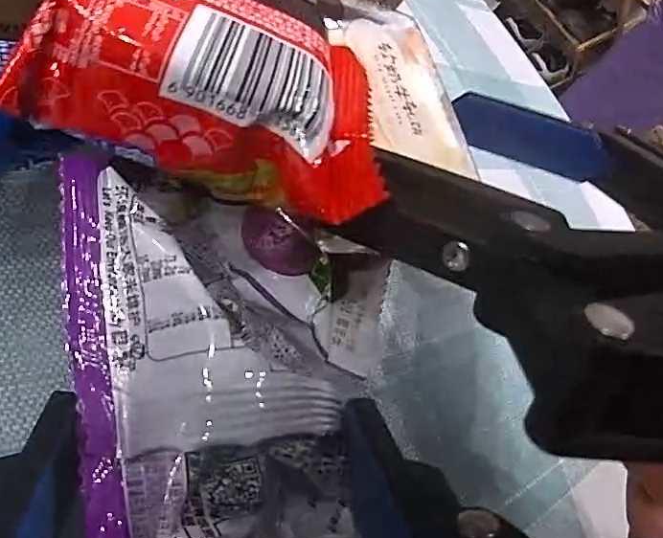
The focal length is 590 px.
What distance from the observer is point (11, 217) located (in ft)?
0.549

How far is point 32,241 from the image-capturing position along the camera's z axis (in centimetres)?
16.8

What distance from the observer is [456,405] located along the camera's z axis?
0.241m

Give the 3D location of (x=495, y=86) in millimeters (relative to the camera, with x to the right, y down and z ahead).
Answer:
(128, -135, 420)

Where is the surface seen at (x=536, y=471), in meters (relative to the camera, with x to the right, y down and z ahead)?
(0.098, 0.092, 0.252)

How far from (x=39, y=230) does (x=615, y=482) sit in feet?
1.014

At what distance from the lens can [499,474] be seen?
23.8 cm

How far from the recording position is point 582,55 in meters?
1.792

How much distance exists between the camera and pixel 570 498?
25.9cm

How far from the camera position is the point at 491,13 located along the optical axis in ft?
1.691

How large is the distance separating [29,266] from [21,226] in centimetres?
1.5

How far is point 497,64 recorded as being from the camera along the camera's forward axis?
1.475ft

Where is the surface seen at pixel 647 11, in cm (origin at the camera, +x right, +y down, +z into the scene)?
(112.6, -84.7, 167.5)

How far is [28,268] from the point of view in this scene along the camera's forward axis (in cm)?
16.4
